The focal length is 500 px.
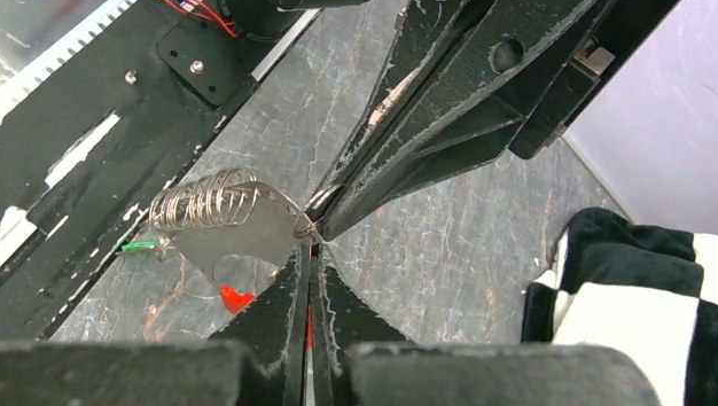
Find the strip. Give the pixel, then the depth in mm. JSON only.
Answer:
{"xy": [235, 235], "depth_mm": 195}

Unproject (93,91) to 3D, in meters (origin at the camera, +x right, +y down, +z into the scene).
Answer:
(-0.194, -0.082, 0.345)

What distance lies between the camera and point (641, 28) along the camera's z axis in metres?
0.152

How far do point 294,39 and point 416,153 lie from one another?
13.42 inches

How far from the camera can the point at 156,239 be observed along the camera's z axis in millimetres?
356

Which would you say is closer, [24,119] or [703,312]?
[24,119]

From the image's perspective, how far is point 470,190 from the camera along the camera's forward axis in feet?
1.867

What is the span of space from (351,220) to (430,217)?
36.3cm

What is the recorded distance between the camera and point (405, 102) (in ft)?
0.500

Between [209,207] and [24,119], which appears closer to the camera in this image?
[209,207]

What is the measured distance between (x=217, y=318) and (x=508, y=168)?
0.399m

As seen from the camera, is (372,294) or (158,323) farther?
(372,294)

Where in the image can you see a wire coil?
(203, 204)

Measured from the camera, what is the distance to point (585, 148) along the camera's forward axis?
79.6cm

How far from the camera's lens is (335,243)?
1.476 ft

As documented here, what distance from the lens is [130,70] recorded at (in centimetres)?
35.9

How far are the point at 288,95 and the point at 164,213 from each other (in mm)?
241

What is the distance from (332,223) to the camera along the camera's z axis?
0.164 m

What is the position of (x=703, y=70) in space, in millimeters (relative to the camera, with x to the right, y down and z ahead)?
(412, -160, 629)
